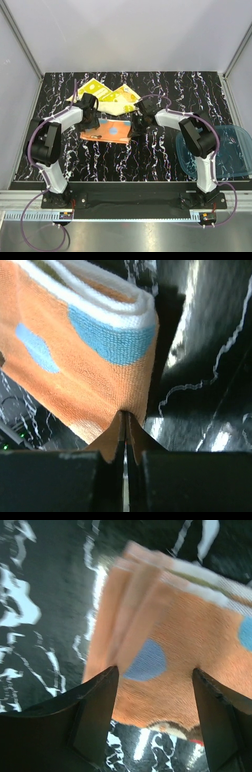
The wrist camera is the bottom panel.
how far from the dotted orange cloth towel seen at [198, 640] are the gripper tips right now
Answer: 4.0 cm.
